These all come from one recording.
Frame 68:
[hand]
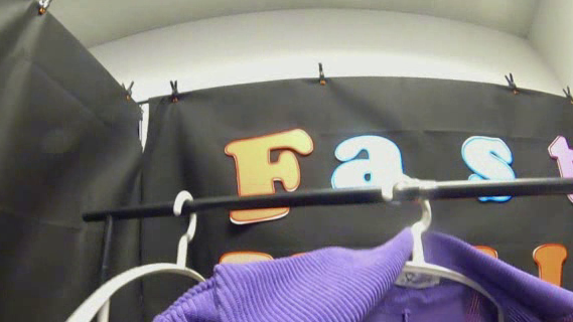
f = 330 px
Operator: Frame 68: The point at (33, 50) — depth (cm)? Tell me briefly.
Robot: The depth is 54.0 centimetres.
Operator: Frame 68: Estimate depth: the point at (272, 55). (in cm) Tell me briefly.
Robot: Estimated at 173.8 centimetres.
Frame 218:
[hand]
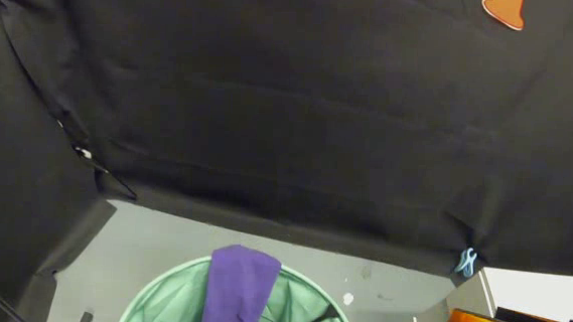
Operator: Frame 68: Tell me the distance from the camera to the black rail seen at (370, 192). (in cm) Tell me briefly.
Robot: Approximately 29.1 centimetres.
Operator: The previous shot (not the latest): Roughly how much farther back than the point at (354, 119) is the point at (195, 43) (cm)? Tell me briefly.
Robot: Around 79.3 centimetres, I think.
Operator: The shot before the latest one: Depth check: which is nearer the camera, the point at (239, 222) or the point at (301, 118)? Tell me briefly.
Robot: It's the point at (239, 222).
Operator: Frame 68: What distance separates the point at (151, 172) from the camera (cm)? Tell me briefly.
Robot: Roughly 96.9 centimetres from the viewpoint.
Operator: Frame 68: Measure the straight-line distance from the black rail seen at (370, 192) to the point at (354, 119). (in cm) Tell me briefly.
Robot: Around 76.4 centimetres, point to point.
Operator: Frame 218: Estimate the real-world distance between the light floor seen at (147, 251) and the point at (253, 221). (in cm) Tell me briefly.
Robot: That's roughly 28.9 centimetres.
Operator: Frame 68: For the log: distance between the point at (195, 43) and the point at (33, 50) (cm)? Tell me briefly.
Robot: Estimated: 136.7 centimetres.
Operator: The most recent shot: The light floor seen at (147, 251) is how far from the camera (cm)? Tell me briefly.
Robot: It's 72.4 centimetres away.
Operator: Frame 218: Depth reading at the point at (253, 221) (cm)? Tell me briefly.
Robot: Somewhere near 82.0 centimetres.
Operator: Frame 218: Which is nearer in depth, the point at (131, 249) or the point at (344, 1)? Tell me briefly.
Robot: That would be the point at (344, 1).
